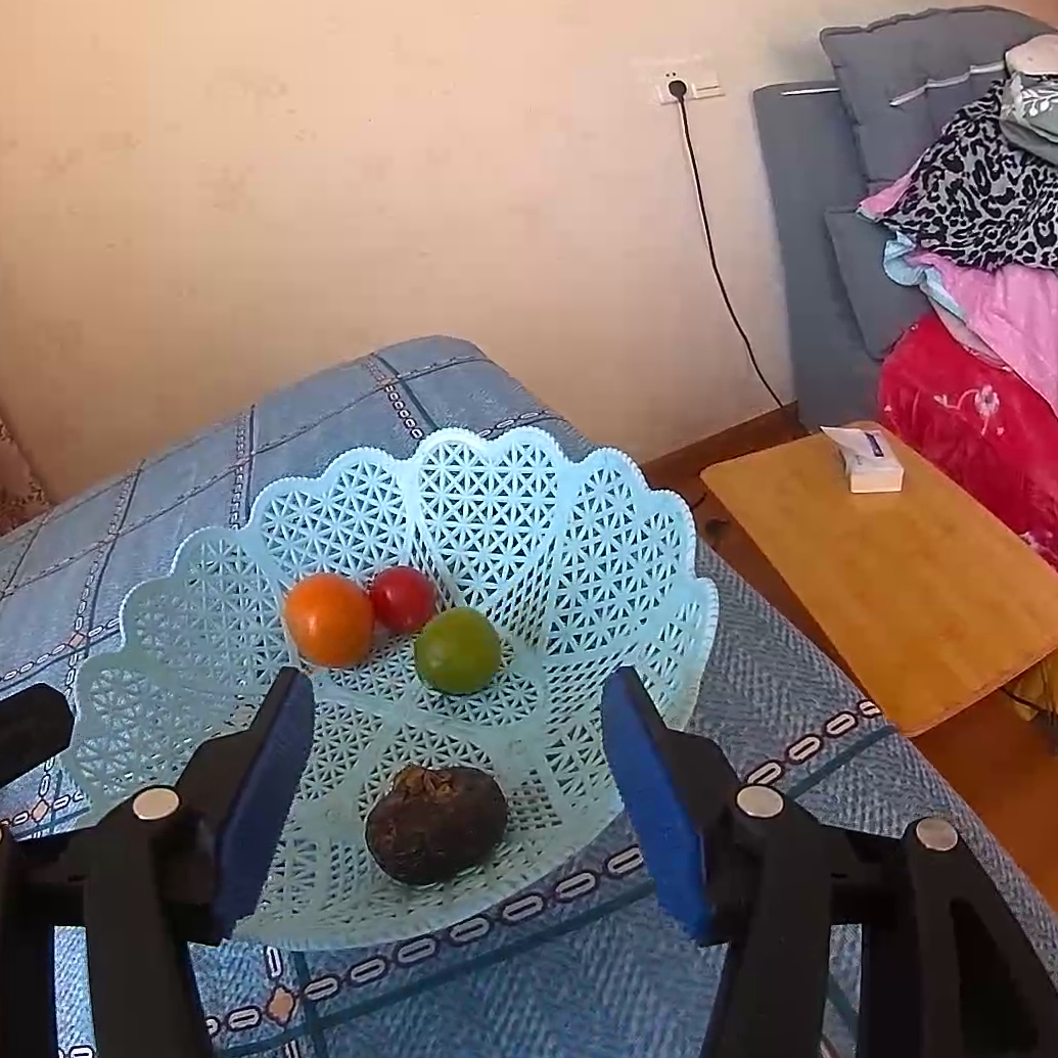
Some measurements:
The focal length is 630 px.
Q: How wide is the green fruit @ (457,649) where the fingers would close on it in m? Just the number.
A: 0.031
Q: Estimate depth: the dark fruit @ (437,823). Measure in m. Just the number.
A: 0.146
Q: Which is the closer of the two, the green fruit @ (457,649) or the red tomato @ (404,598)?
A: green fruit
